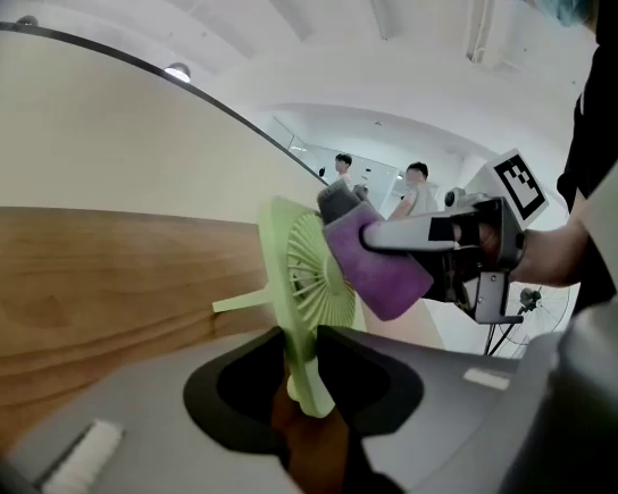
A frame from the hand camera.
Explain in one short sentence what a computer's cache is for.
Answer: A cache keeps frequently used data close at hand so it can be accessed faster.
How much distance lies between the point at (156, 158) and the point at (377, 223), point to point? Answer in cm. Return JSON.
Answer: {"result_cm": 38.7}
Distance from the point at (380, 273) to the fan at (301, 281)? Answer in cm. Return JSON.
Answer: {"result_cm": 7.5}
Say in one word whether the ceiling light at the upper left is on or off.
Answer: On
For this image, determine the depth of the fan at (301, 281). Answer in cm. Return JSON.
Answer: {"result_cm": 11.2}
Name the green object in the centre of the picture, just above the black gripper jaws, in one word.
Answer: Fan
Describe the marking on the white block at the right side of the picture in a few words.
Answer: Black-and-white square marker pattern
